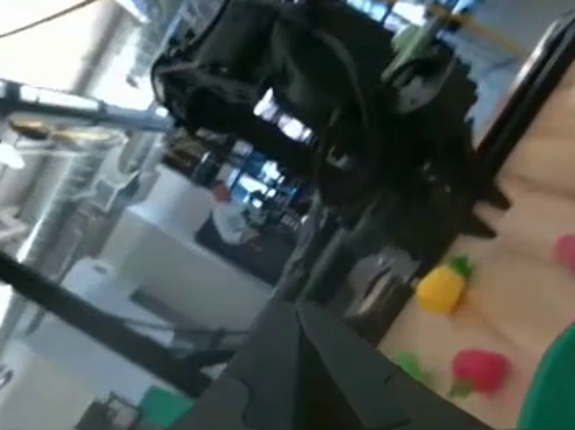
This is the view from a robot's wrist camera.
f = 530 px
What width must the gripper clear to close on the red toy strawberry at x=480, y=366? 4.5 centimeters.
